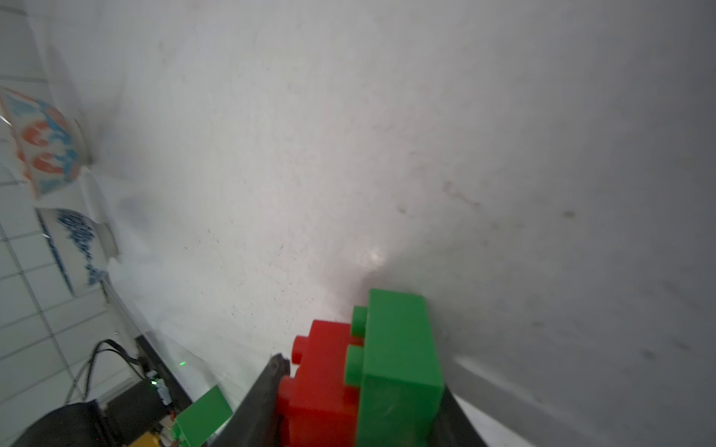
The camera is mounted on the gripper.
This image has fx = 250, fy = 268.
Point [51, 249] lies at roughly 31.4 centimeters from the camera.
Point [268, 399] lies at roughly 6.6 centimeters from the camera.
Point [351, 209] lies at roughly 9.3 centimeters from the camera.
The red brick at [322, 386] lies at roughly 6.9 centimeters from the camera.
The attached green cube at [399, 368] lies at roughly 6.1 centimeters from the camera.
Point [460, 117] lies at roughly 6.5 centimeters from the camera.
